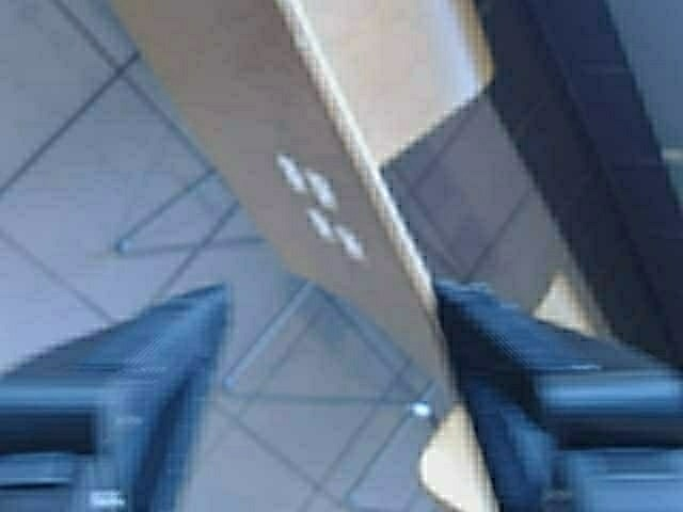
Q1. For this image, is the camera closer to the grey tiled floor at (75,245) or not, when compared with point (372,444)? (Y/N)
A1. Y.

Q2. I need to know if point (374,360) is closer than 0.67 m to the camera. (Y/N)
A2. N.

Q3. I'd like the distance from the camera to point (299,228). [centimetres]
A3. 50.5 cm.

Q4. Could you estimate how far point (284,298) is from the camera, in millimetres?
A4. 1214 mm.

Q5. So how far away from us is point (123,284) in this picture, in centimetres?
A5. 105.0 cm.

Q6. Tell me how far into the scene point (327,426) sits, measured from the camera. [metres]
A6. 1.326 m.

